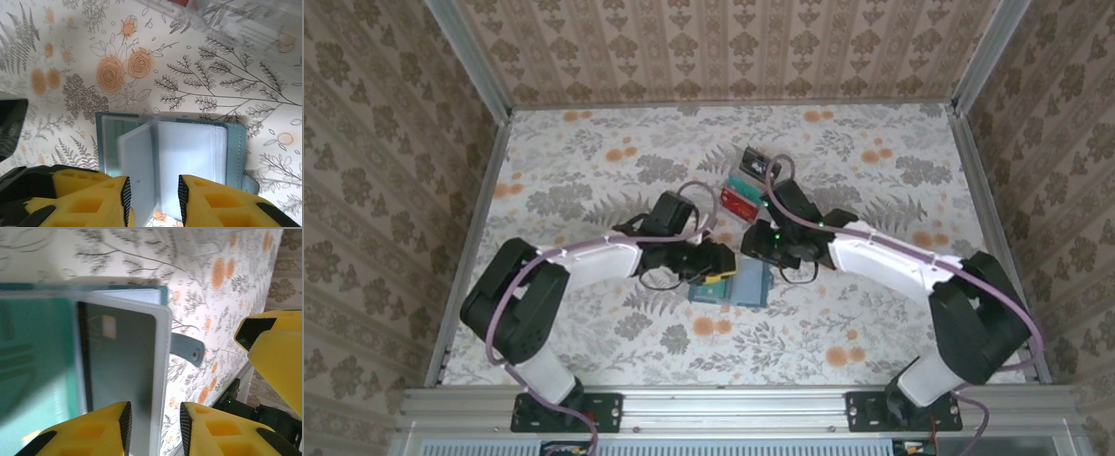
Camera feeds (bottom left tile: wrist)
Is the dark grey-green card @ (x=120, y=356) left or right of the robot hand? Left.
